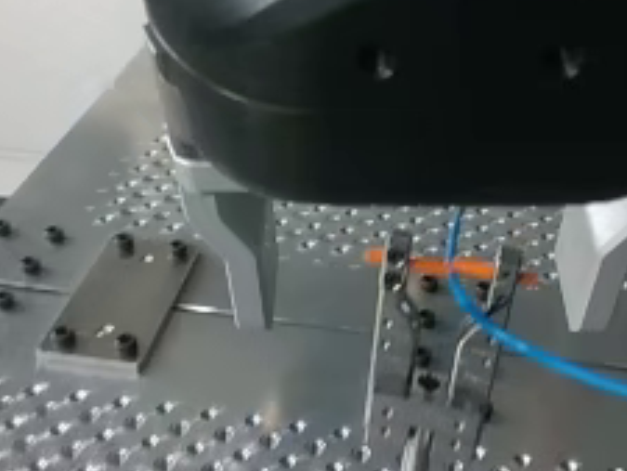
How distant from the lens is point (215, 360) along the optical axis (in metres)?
0.408

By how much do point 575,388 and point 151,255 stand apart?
0.767 ft

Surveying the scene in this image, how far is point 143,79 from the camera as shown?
66.3 cm

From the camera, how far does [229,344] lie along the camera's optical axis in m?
0.419

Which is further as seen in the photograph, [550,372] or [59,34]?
[59,34]

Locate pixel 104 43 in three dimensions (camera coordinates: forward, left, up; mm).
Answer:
(1670, 400, 368)

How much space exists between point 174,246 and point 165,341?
0.224 feet

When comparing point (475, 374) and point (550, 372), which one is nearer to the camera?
point (475, 374)

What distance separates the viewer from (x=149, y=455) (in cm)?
35.8

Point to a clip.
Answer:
(397, 330)

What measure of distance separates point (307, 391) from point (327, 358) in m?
0.025

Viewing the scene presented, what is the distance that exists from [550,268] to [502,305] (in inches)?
11.31

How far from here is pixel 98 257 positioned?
0.465 meters

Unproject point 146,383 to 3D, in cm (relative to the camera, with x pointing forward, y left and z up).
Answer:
(39.4, 7.7, -6.8)

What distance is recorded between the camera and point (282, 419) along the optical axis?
1.237ft

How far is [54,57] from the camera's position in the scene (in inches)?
67.19

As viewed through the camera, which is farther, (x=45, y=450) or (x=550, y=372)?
(x=550, y=372)

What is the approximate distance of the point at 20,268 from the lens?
46.1 cm
